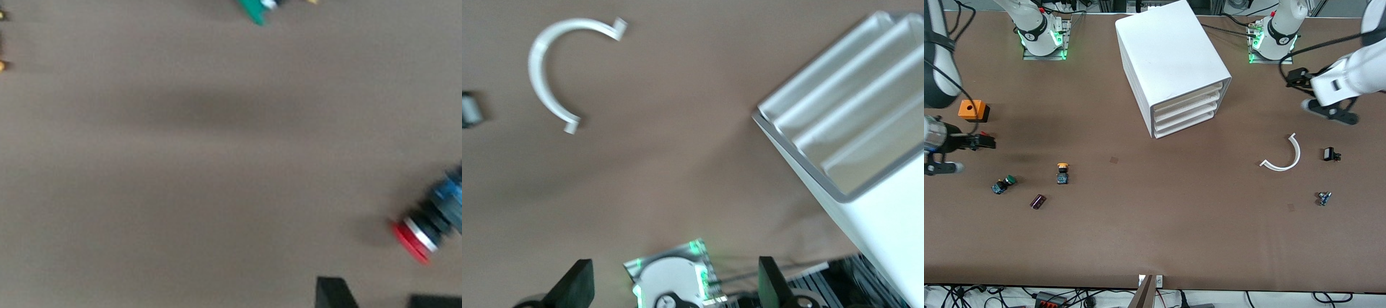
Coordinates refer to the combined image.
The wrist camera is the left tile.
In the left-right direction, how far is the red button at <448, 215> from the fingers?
20.2 cm right.
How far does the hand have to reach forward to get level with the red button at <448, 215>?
About 23.8 cm.
